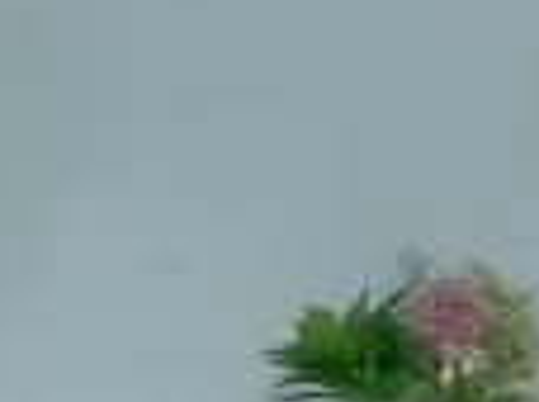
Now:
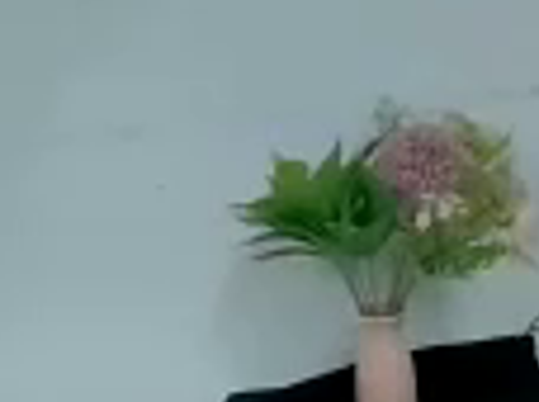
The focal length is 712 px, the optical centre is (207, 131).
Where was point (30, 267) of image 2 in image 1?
[56, 393]
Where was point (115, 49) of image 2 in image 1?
[151, 188]
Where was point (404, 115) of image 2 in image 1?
[428, 266]
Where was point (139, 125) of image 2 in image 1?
[171, 262]
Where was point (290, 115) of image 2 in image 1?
[318, 259]
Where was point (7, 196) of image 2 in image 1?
[37, 323]
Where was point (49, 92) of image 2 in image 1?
[85, 225]
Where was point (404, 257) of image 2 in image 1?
out of view
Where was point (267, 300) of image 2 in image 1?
out of view
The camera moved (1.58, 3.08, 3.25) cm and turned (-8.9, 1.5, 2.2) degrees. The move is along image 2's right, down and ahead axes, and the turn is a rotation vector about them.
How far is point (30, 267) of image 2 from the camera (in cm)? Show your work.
Match in image 1: (56, 393)
Lens distortion: too large to triangulate
Depth by eye ≈ 80.9 cm
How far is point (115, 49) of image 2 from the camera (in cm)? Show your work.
Match in image 1: (151, 188)
Lens distortion: small
Without the rotation = (151, 188) rotated by (8.9, -1.5, -2.2) degrees = (132, 80)
Shift in y = 80 - 49 = 31 px
Pixels from centre = 80 - 131 = -51 px
Depth = (focal length * move down - pixels from centre * move ahead) / shift = (712 * 3.08 - (-51) * 3.25) / 31 = (2192.96 - (-165.75)) / 31 = 2358.71 / 31 = 76.1 cm
